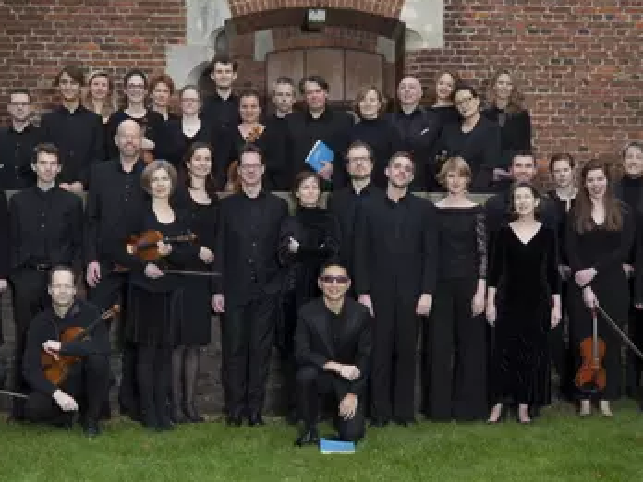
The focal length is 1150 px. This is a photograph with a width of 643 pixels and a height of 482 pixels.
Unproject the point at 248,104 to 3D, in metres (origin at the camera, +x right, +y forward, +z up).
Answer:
(-0.56, 8.82, 1.04)

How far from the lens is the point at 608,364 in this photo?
8.25 m

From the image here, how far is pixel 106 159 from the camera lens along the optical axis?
892 centimetres

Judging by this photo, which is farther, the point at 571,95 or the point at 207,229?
the point at 571,95

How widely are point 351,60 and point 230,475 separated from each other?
7881 millimetres

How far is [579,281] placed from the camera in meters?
8.06

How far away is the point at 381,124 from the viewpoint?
29.5 feet

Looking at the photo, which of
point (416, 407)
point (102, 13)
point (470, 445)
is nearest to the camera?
point (470, 445)

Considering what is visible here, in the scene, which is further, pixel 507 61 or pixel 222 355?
pixel 507 61

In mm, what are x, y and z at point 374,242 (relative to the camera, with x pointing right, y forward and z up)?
(362, 7906, -14)

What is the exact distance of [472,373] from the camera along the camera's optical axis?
807 centimetres

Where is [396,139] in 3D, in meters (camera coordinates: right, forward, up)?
(0.58, 8.95, 0.79)

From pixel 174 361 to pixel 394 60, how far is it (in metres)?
5.54

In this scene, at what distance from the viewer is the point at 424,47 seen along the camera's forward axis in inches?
443

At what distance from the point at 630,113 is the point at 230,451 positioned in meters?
6.19

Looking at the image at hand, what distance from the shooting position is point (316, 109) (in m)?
8.98

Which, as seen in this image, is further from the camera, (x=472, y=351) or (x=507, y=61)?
(x=507, y=61)

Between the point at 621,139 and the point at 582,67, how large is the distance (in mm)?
806

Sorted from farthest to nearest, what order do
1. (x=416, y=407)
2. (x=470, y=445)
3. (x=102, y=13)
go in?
(x=102, y=13) > (x=416, y=407) > (x=470, y=445)

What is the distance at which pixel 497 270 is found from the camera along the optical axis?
7894mm

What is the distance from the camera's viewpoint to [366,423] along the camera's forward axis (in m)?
7.93

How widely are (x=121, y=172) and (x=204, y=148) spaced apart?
64 cm

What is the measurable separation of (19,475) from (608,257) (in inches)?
167
